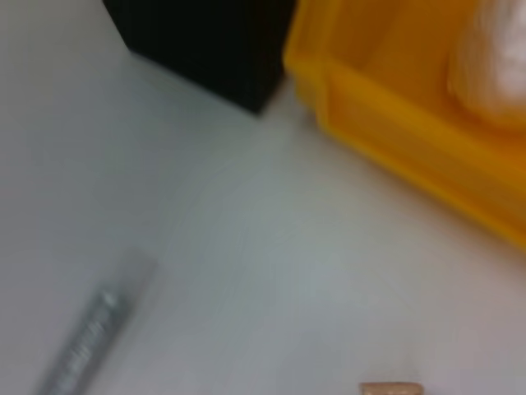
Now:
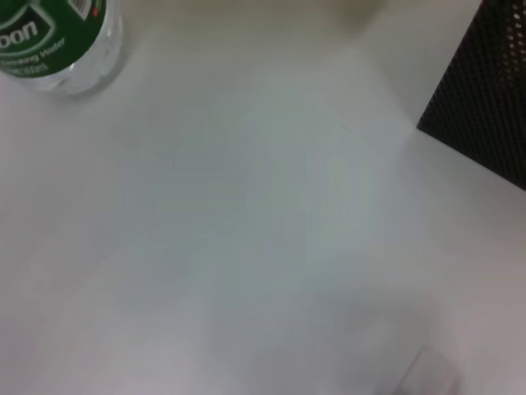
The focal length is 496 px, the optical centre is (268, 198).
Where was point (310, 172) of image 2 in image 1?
[36, 105]
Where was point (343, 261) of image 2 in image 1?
[63, 179]
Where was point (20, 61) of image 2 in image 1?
out of view
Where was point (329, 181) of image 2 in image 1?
[53, 111]
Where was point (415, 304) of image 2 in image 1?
[126, 210]
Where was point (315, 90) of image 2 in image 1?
[44, 35]
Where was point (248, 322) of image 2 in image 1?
out of view
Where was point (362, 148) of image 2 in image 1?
[85, 81]
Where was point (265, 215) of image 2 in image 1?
out of view
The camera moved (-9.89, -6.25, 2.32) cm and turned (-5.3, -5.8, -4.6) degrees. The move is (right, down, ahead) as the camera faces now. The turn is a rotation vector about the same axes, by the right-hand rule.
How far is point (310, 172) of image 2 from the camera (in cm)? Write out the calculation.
In image 1: (36, 105)
Lens distortion: small
Corrected for the turn = (36, 105) rotated by (5.3, 5.8, 4.6) degrees = (100, 45)
Parallax in x = 100 - 310 = -210 px
Pixels from centre = 100 - 268 = -168 px
Depth = (focal length × move right - pixels from centre × move ahead) / parallax = (496 × (-9.89) - (-168) × 2.32) / (-210) = (-4905.44 - (-389.76)) / (-210) = -4515.68 / (-210) = 21.5 cm
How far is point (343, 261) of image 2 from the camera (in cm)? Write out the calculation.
In image 1: (63, 179)
Lens distortion: small
Corrected for the turn = (63, 179) rotated by (5.3, 5.8, 4.6) degrees = (122, 120)
Parallax in x = 122 - 343 = -221 px
Pixels from centre = 122 - 268 = -146 px
Depth = (focal length × move right - pixels from centre × move ahead) / parallax = (496 × (-9.89) - (-146) × 2.32) / (-221) = (-4905.44 - (-338.72)) / (-221) = -4566.72 / (-221) = 20.7 cm
